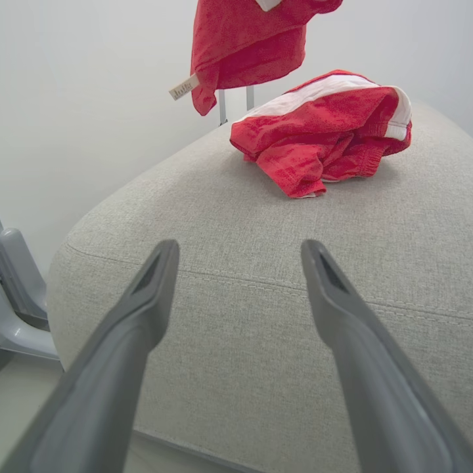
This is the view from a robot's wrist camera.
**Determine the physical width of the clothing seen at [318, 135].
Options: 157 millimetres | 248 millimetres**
157 millimetres

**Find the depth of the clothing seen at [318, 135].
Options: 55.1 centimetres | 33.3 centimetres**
33.3 centimetres

